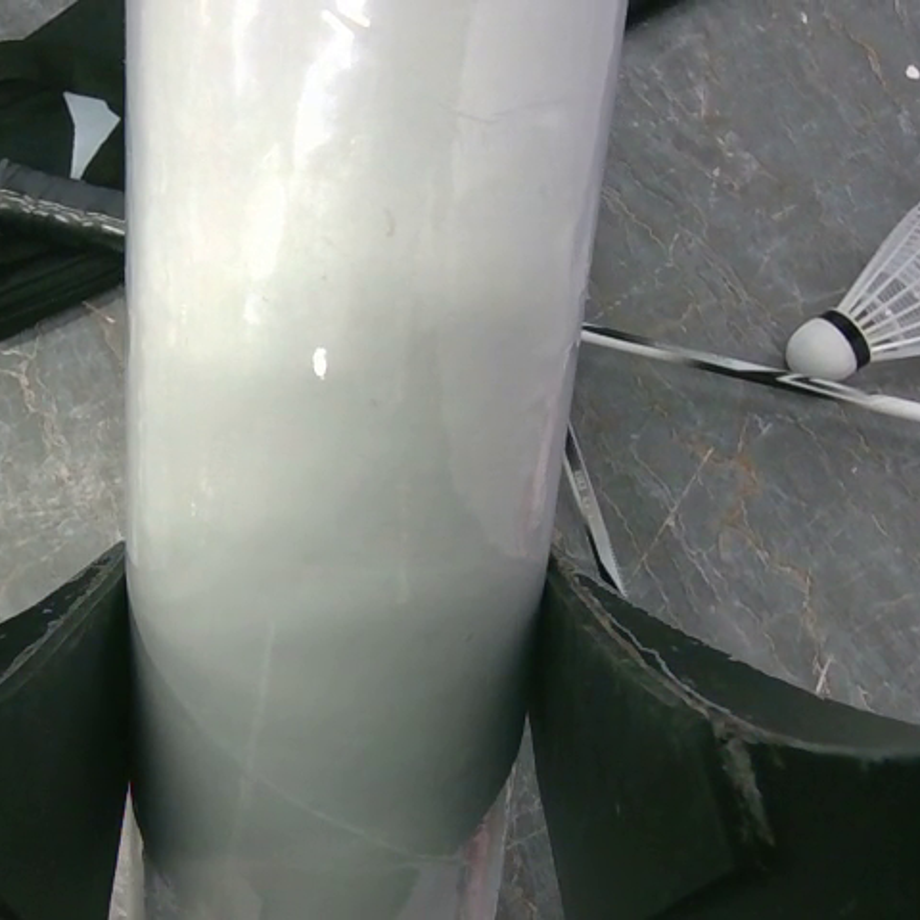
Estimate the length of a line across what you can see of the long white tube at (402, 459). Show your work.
Real size ~ 5.6 cm
Opposite edges: (129, 459), (560, 459)
Size in pixels = 560 - 129 = 431 px
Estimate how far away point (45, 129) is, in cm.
35.8
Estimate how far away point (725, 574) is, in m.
0.318
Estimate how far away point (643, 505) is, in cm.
32.5
